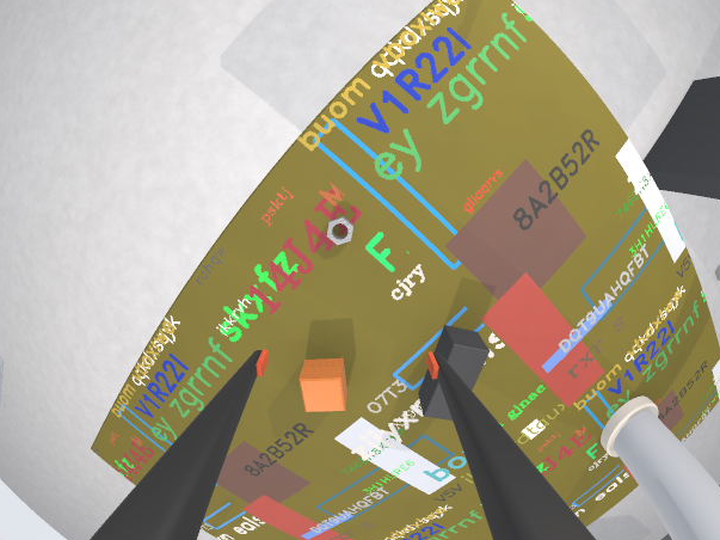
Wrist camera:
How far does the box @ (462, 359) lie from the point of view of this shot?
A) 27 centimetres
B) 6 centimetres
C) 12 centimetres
A
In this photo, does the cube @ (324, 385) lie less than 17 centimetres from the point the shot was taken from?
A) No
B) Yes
A
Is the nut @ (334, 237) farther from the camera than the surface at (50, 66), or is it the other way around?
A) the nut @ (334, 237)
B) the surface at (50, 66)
B
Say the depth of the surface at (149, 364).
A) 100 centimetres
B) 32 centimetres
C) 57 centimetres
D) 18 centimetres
B
